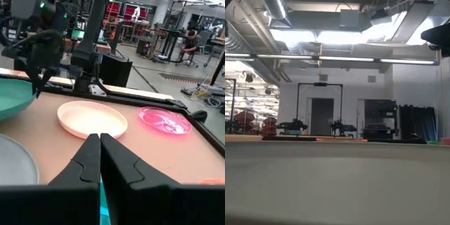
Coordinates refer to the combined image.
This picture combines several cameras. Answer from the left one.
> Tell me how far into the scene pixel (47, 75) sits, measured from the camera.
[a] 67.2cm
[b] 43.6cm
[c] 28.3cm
[b]
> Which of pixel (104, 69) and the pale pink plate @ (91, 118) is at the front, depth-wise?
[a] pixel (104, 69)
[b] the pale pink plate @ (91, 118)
[b]
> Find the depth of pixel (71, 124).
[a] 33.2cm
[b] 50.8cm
[b]
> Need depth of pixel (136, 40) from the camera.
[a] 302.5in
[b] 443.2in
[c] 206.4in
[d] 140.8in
[c]
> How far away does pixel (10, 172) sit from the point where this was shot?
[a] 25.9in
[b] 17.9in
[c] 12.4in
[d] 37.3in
[c]
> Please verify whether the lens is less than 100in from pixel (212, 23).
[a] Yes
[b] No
[b]
